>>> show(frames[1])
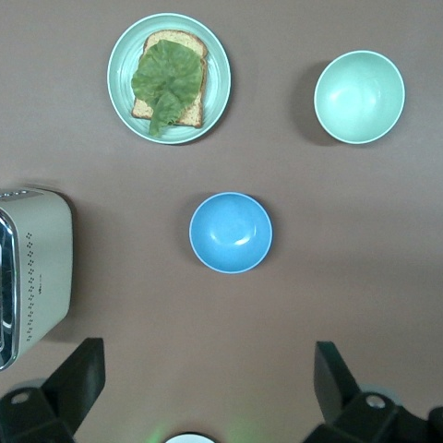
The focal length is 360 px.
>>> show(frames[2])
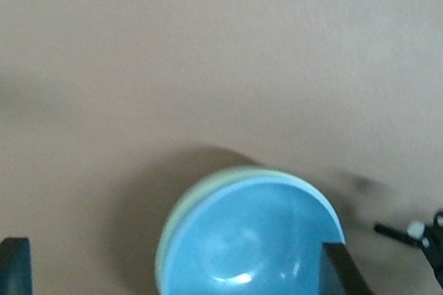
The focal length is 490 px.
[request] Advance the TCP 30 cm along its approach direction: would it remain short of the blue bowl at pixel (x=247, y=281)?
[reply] No
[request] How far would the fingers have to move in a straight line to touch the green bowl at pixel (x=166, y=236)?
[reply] Around 16.9 cm
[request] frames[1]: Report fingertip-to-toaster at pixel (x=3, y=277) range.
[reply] Around 43.8 cm
